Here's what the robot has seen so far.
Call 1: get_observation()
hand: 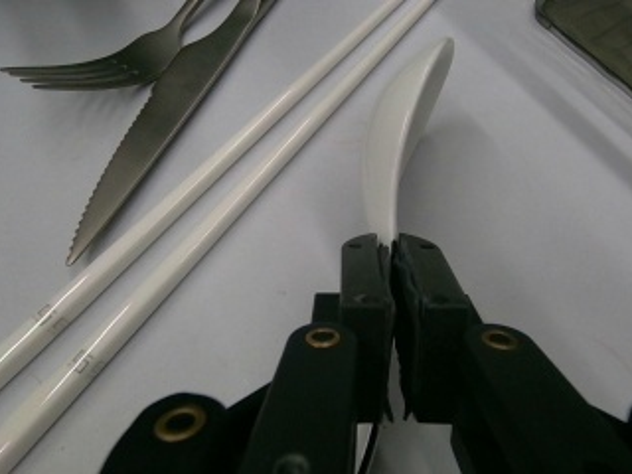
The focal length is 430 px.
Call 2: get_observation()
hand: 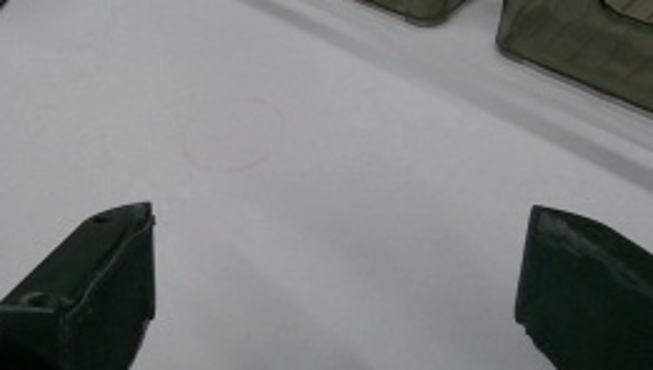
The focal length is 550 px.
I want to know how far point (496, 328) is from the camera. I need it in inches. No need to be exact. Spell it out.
Six inches
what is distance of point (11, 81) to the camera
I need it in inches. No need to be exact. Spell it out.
Nine inches
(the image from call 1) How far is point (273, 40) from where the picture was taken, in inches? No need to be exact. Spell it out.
Seven inches
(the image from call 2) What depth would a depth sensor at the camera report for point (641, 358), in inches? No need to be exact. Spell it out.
Three inches
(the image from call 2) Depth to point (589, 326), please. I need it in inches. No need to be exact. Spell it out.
Three inches
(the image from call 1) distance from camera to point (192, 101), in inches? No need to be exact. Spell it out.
Six inches
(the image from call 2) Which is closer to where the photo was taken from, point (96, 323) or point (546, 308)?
Point (96, 323)
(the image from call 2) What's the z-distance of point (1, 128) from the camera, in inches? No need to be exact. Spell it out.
Nine inches
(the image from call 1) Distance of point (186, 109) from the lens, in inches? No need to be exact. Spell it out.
Six inches
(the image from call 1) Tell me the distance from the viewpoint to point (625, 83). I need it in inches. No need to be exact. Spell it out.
Six inches
